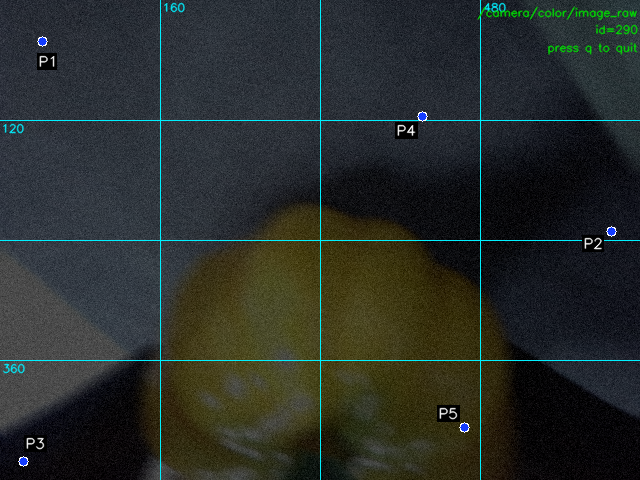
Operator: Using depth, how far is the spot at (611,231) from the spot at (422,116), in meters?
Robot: approx. 0.057 metres
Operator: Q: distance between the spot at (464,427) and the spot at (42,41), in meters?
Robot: approx. 0.130 metres
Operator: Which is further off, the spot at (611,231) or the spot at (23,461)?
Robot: the spot at (611,231)
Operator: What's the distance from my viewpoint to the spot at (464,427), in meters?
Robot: approx. 0.076 metres
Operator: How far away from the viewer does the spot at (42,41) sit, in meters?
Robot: approx. 0.113 metres
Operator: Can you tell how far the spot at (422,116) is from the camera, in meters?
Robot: approx. 0.110 metres
